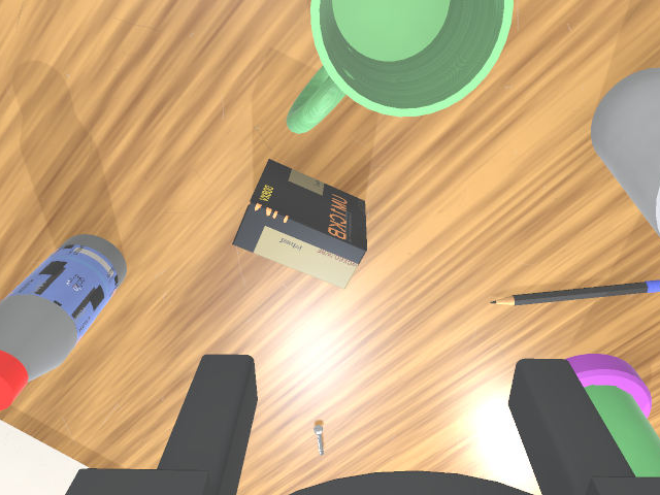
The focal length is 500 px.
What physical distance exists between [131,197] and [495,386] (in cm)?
30.3

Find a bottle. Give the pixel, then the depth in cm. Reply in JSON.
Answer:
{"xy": [39, 322], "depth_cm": 27.2}

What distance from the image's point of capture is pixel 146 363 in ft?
1.311

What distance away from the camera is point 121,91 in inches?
11.73

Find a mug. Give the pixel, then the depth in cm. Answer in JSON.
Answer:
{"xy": [399, 55], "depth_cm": 27.7}

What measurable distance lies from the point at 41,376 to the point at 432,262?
32.2cm

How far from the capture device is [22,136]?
314mm

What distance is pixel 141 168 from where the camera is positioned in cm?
32.1

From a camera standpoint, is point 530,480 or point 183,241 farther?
point 530,480

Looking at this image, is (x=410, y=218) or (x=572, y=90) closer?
(x=572, y=90)

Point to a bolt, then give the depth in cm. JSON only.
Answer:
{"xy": [318, 431], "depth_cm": 41.9}

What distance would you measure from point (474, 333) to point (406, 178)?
0.135 m

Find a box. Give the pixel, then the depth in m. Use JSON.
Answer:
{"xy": [304, 225], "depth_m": 0.261}

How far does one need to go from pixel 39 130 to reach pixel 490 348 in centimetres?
33.9

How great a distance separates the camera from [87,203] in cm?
33.4

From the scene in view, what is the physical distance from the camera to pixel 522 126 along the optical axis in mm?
297

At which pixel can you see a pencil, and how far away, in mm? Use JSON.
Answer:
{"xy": [583, 293], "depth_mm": 343}

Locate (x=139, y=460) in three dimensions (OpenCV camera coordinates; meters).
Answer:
(-0.169, 0.190, 0.456)

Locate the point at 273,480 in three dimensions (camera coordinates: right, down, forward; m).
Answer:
(-0.051, 0.212, 0.462)

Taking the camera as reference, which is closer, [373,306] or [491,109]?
[491,109]

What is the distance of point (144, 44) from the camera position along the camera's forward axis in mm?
285

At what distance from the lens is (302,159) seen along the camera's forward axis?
1.027ft
